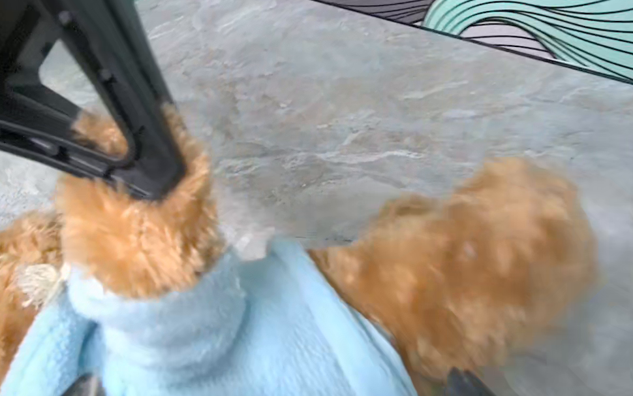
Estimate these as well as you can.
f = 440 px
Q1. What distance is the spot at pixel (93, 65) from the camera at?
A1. about 4.0 inches

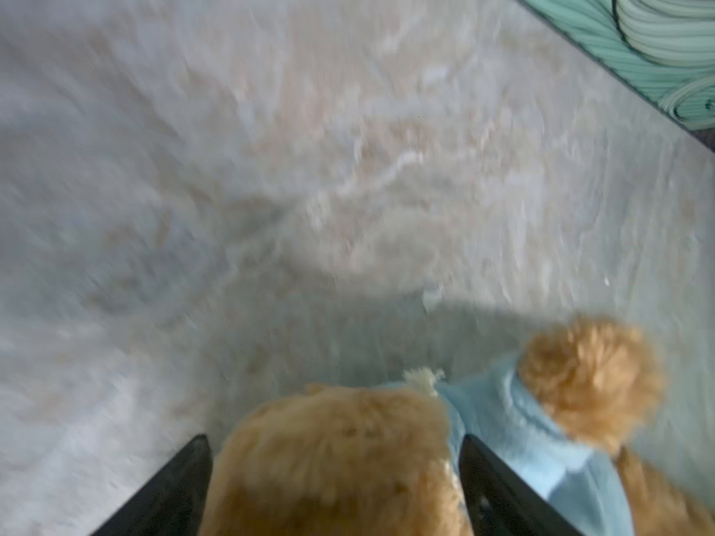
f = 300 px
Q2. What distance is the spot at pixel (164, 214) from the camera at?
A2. about 6.5 inches

